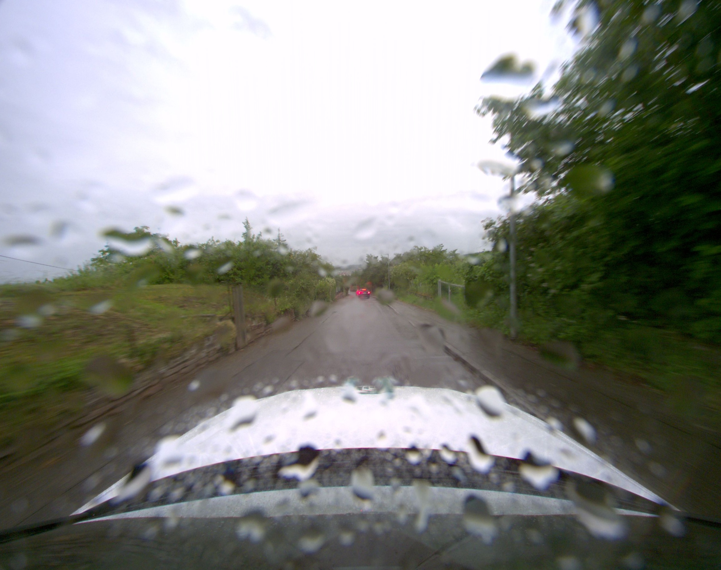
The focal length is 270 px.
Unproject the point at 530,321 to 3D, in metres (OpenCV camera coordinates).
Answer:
(4.00, 0.91, 6.54)

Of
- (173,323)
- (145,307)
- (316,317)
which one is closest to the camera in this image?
(173,323)

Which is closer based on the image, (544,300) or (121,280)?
(544,300)

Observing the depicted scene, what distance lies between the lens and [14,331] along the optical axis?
3.92 meters

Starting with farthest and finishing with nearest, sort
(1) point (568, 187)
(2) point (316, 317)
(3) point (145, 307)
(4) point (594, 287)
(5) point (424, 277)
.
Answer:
(5) point (424, 277), (2) point (316, 317), (3) point (145, 307), (4) point (594, 287), (1) point (568, 187)

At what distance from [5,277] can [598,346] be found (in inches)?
514

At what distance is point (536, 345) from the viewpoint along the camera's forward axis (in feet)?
19.0

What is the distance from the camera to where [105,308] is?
6.40 m

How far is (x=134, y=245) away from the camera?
87.9ft

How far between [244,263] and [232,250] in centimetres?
81

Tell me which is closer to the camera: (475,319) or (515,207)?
(515,207)

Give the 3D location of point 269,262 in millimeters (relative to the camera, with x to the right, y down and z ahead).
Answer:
(-5474, -1177, 15427)

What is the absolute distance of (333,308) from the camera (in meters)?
20.5

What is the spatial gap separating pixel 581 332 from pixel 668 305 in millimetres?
1170

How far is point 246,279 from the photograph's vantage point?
43.6ft

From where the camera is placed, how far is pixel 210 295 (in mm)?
10187

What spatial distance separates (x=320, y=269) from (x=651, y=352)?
13254 mm

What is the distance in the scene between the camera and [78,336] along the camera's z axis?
438 centimetres

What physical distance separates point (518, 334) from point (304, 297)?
975 centimetres

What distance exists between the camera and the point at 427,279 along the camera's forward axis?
57.1 feet

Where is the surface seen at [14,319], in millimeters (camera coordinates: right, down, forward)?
(-5457, 560, 4189)

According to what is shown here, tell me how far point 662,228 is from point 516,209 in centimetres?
313

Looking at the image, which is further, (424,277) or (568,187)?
(424,277)
